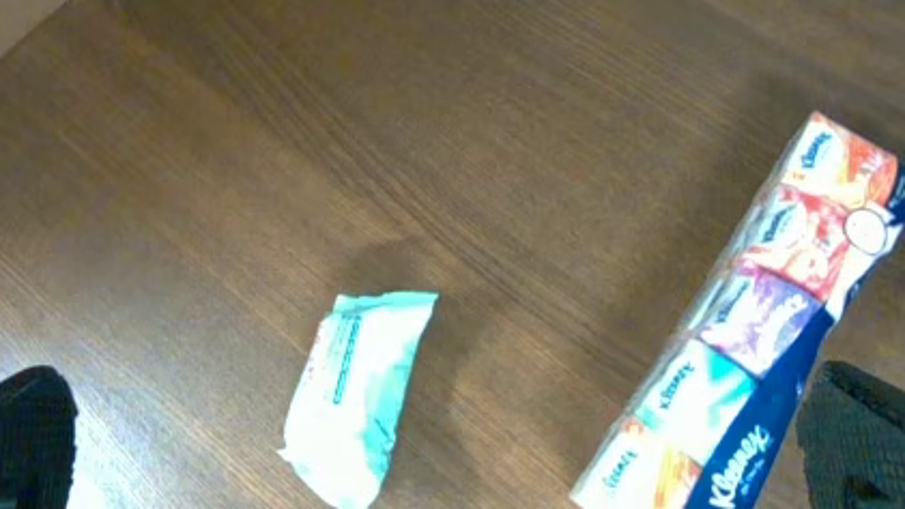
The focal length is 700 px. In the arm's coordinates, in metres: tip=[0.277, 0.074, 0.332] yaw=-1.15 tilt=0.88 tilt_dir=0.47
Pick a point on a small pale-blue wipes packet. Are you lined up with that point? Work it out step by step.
Small pale-blue wipes packet: pixel (360, 400)
Where the gripper would land if it went straight down: (498, 459)
Error right in the image ≈ -0.075 m
Error up in the image ≈ 0.029 m
Image right, in the arm's axes = (cos(yaw), sin(yaw)) = (cos(-1.15), sin(-1.15)) = (0.408, -0.913)
Image up, in the arm's axes = (-sin(yaw), cos(yaw)) = (0.913, 0.408)
Move = error right × image right + error up × image up = -0.075 × (0.408, -0.913) + 0.029 × (0.913, 0.408) = (-0.004, 0.080) m
Goal = tip + move = (0.277, 0.074) + (-0.004, 0.080) = (0.273, 0.154) m
Length of the move = √((-0.004)² + 0.080²) = 0.080 m
Lined up (within 0.02 m)? 0.080 ≥ 0.02, so no
